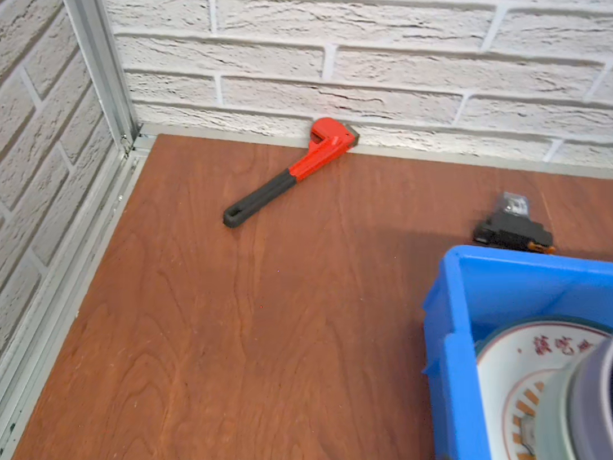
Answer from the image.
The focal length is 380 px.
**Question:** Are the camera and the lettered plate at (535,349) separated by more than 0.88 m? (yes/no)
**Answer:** no

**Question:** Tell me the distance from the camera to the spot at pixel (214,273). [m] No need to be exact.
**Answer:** about 0.42 m

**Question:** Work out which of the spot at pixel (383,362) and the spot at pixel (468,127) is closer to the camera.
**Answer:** the spot at pixel (383,362)

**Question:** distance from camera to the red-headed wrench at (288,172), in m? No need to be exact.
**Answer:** about 0.50 m

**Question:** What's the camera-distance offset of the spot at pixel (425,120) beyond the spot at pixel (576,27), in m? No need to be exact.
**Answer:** about 0.08 m

